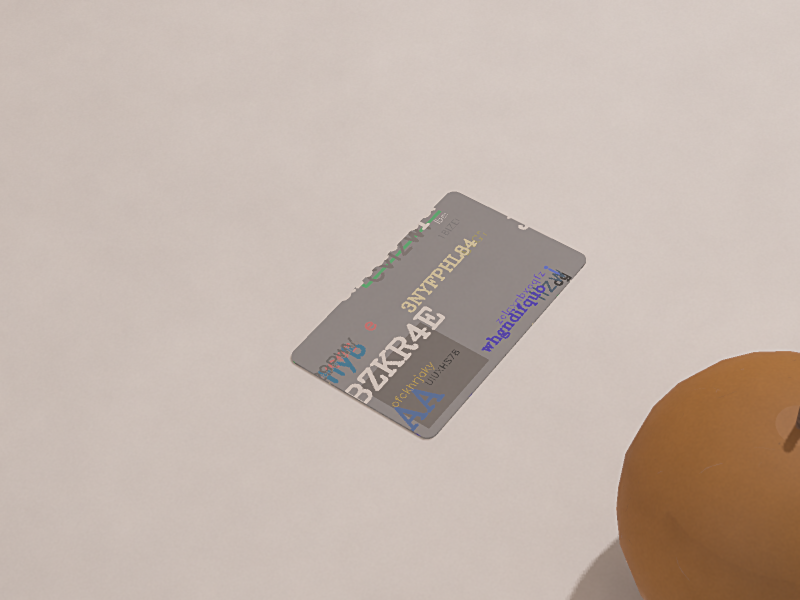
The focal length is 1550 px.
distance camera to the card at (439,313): 0.481 metres.
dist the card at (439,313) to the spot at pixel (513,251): 0.034 metres.
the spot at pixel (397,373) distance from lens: 0.467 metres.
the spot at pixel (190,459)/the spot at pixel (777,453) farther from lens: The spot at pixel (190,459).
